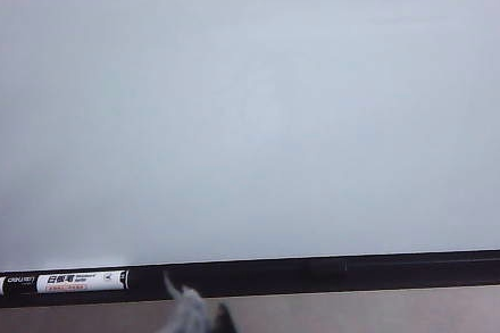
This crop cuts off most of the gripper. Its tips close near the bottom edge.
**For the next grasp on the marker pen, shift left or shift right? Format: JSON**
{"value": "left"}

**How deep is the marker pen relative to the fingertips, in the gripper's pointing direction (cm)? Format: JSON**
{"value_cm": 25.4}

